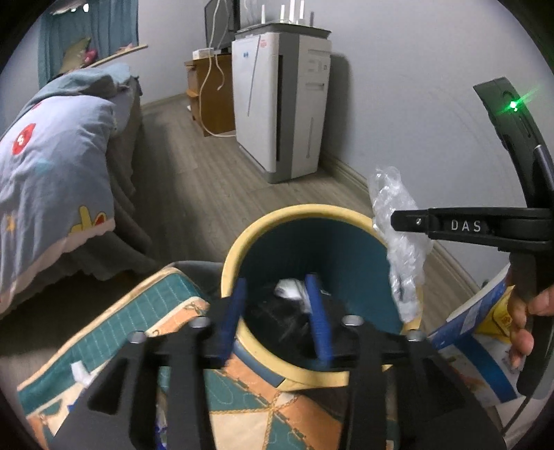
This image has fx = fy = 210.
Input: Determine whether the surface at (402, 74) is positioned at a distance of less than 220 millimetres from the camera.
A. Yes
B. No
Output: B
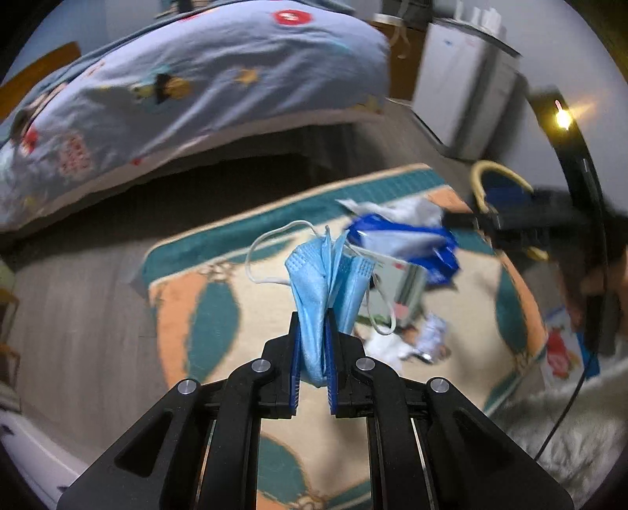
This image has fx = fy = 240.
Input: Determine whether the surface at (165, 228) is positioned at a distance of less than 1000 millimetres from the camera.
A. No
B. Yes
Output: B
